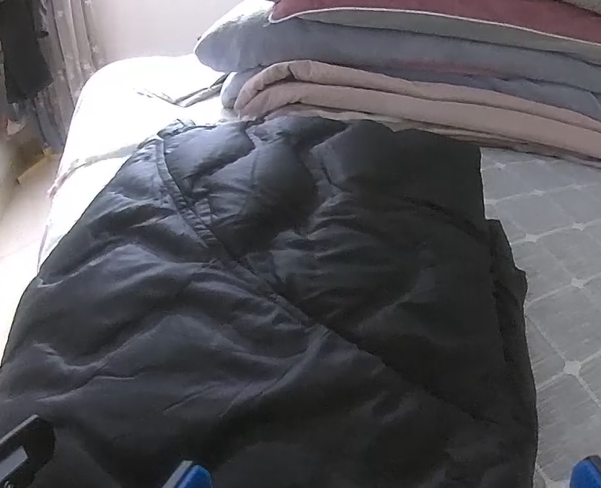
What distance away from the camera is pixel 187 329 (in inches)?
7.17

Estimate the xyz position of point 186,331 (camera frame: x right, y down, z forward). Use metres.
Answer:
(-0.049, 0.035, 0.181)

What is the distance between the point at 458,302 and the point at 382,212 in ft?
0.21

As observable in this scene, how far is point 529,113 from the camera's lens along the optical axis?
0.53 meters

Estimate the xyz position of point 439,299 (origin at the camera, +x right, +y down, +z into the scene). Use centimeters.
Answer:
(6.5, 2.5, 19.9)

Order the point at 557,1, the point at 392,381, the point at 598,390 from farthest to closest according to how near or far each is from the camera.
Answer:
the point at 557,1 > the point at 598,390 > the point at 392,381

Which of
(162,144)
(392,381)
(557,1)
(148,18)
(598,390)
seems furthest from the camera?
(148,18)

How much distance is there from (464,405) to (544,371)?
0.461ft

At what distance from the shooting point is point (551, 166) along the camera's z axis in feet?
1.68

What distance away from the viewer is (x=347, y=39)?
0.56 m

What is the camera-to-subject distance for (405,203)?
240mm

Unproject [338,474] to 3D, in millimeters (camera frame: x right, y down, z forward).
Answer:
(11, 80, 141)

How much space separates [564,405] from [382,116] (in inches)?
17.01

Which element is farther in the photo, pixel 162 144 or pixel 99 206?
pixel 162 144

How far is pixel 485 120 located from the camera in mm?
535

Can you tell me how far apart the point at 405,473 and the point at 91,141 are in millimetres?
701

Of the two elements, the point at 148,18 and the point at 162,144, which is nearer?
the point at 162,144

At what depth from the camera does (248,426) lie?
0.495 feet

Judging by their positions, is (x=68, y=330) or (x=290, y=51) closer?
(x=68, y=330)

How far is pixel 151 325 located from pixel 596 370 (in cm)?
29.4

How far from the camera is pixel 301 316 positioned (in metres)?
0.19

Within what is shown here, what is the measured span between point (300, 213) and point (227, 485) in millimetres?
145

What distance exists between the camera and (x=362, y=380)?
168 millimetres
